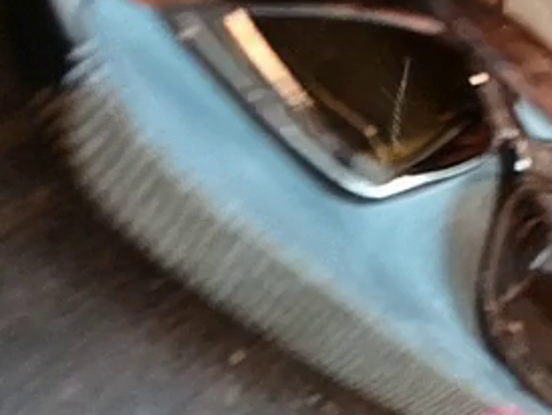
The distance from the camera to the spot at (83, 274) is 8.0 cm.
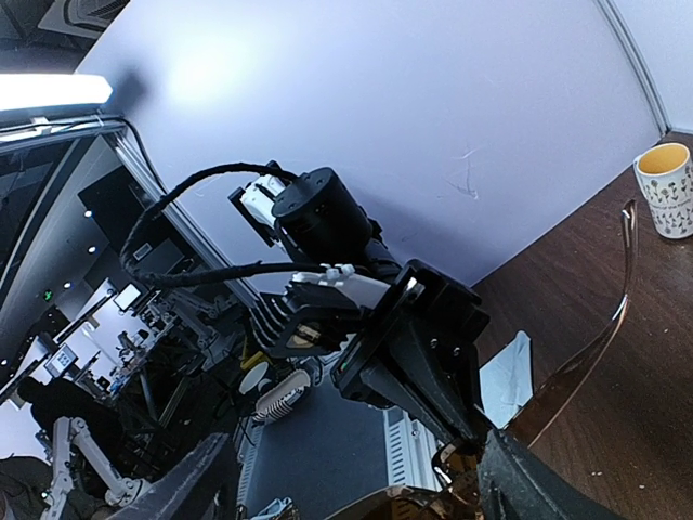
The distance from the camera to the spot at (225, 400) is 309.7 cm.
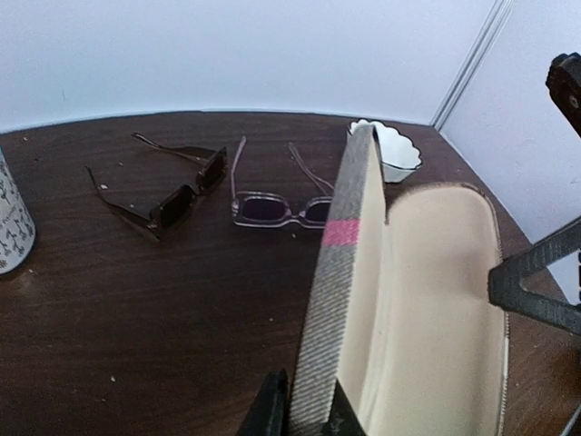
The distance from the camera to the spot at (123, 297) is 25.8 cm.
